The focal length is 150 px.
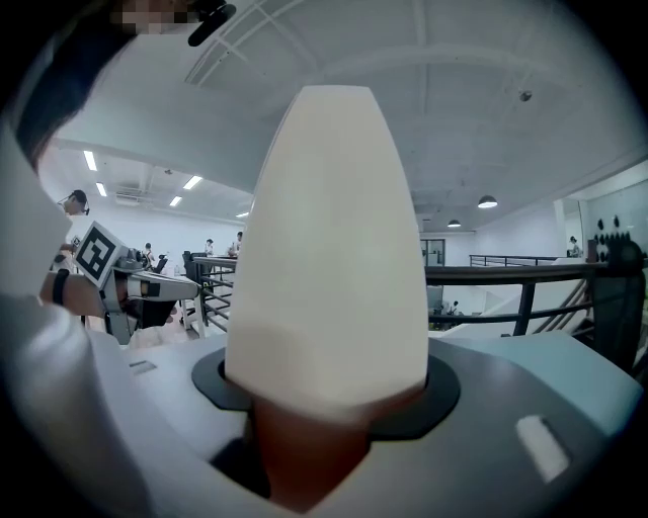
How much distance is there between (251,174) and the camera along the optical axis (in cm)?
215.8

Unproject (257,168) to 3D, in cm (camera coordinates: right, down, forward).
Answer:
(-109.8, -139.9, 221.0)

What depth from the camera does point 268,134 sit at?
2.135 meters

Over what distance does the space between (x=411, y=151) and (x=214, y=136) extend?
3611mm

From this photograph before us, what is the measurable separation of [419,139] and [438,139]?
0.388 m

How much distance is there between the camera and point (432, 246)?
5.234 m

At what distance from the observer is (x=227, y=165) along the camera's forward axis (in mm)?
1788

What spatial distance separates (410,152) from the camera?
2.678 m

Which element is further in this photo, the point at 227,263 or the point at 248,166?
the point at 248,166

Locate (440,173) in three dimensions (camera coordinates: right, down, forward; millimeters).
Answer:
(2884, -1966, 2958)

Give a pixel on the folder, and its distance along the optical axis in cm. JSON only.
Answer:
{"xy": [334, 234], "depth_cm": 5.8}

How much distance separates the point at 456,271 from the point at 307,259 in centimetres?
70.5

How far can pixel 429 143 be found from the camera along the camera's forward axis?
2283 millimetres

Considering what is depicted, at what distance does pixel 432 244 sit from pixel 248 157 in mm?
6439

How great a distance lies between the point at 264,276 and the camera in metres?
0.057

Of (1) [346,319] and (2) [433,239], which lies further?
(2) [433,239]

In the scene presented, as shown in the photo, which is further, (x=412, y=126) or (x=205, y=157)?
(x=412, y=126)

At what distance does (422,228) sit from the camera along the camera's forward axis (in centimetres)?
504.0
